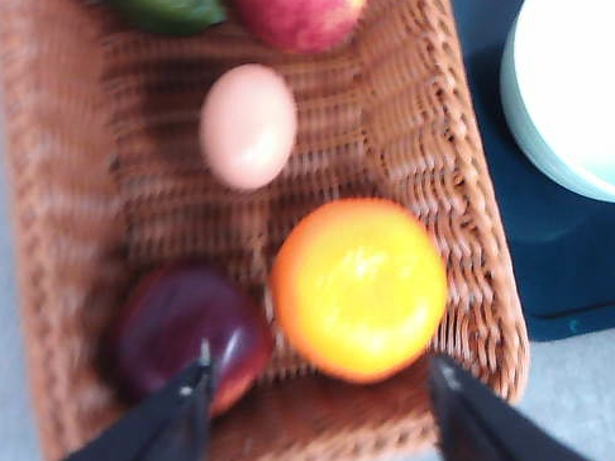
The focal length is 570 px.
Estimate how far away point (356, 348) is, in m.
0.234
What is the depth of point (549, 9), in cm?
31.3
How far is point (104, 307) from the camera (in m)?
0.247
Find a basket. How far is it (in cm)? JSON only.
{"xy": [117, 198], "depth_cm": 27.5}
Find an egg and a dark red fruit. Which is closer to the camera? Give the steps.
Egg: pixel (249, 124), depth ≈ 25.7 cm
Dark red fruit: pixel (184, 305), depth ≈ 21.9 cm
Compare the depths: 21.9 < 25.7
Closer: dark red fruit
